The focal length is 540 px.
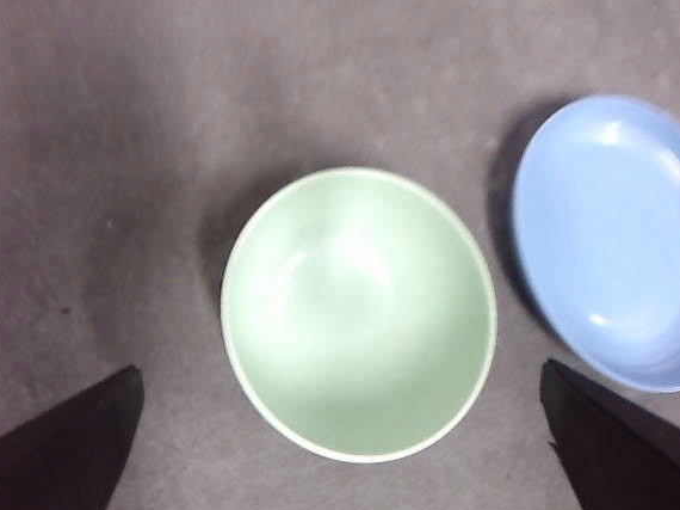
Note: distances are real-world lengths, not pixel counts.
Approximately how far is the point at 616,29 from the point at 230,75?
31.5cm

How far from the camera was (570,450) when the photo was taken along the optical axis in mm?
108

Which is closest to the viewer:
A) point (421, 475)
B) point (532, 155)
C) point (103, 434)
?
point (103, 434)

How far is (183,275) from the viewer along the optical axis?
11.26 inches

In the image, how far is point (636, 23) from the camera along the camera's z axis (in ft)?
1.445

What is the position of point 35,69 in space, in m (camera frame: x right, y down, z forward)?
(-0.158, -0.096, 0.283)

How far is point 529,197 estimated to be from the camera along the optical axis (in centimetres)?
35.4

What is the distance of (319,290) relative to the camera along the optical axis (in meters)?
0.297

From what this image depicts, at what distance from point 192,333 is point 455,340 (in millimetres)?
138

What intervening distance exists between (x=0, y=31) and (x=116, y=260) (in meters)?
0.135

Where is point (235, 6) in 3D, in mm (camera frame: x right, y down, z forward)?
(-63, -150, 328)

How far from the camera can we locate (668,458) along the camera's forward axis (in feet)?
0.265

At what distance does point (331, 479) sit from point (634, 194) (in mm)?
286

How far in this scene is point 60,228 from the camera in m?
0.271

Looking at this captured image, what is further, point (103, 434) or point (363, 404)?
point (363, 404)

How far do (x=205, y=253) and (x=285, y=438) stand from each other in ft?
0.350

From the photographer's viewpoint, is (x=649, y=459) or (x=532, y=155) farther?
(x=532, y=155)

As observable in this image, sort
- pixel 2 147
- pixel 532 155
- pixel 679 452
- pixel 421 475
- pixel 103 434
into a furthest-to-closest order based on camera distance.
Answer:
pixel 532 155 → pixel 421 475 → pixel 2 147 → pixel 103 434 → pixel 679 452

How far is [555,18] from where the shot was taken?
41.2 cm

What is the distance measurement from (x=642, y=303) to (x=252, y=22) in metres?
0.315

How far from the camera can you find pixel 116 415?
4.33 inches

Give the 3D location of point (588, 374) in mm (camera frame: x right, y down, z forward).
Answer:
(160, 77, 351)

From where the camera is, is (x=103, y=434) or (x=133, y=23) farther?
(x=133, y=23)
